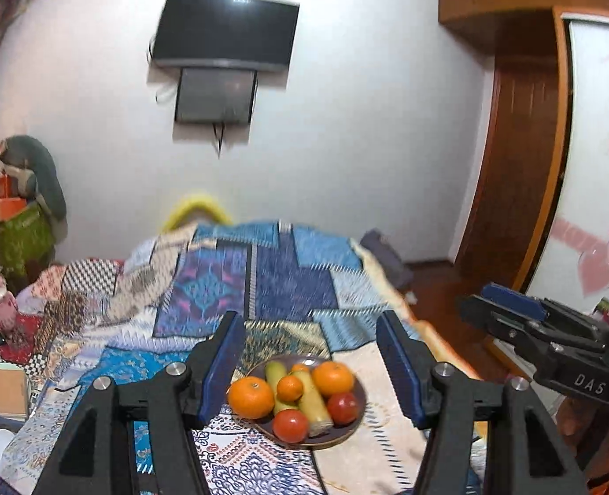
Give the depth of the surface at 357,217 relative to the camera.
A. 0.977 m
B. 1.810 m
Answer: B. 1.810 m
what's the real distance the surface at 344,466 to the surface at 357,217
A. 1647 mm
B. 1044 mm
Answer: A. 1647 mm
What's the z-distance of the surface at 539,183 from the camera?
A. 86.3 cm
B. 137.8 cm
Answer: B. 137.8 cm
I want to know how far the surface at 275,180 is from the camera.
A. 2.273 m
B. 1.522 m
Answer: B. 1.522 m
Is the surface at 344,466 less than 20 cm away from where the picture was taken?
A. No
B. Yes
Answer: A. No
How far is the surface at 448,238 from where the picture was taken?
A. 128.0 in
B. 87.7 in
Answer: B. 87.7 in
